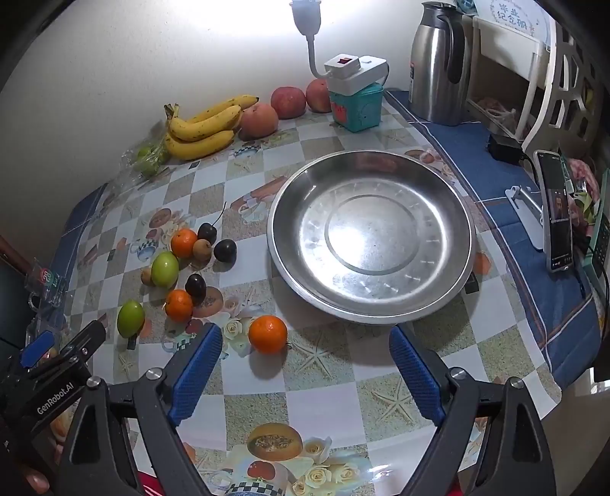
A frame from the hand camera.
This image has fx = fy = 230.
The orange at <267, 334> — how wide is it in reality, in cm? The orange at <267, 334>: about 3.6 cm.
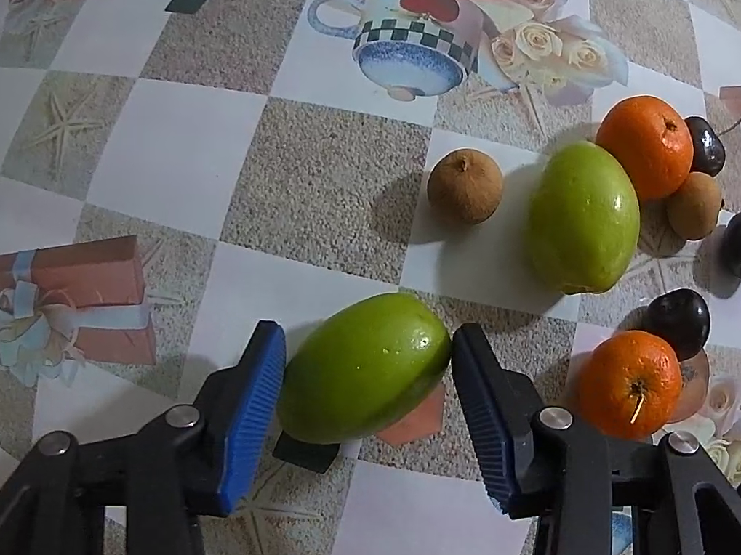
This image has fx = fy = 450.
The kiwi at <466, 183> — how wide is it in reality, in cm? The kiwi at <466, 183>: about 2.4 cm.
